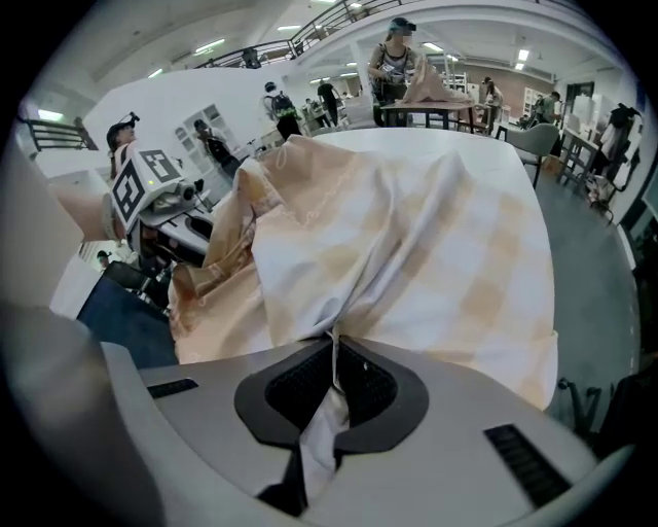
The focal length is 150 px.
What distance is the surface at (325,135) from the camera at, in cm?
53.0 centimeters
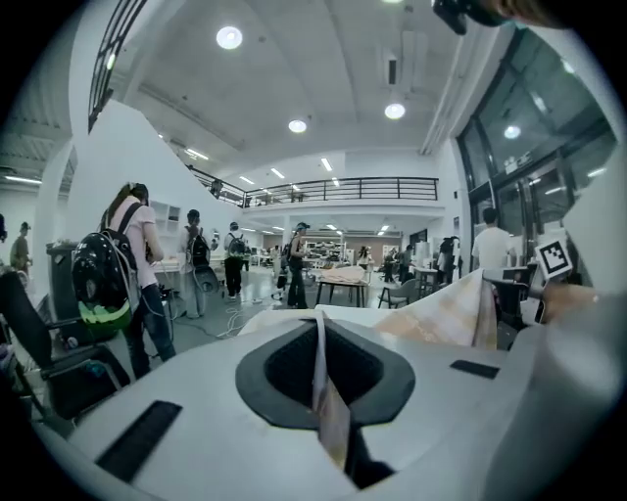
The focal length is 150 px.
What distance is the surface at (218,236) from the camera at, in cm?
367.4 centimeters
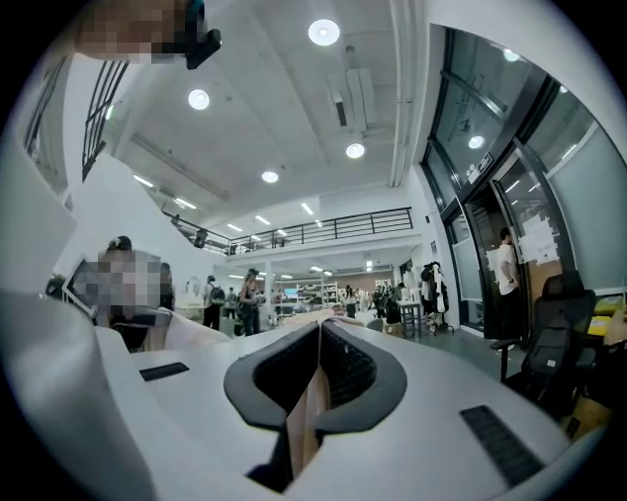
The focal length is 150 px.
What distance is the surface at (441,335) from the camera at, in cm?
218.6 centimeters
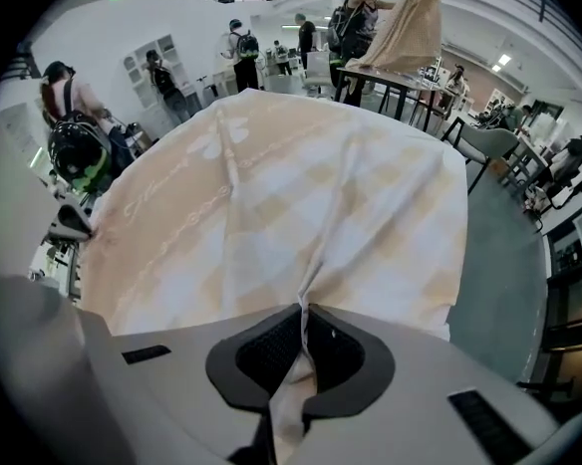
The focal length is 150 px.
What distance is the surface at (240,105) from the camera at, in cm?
34.4 centimeters
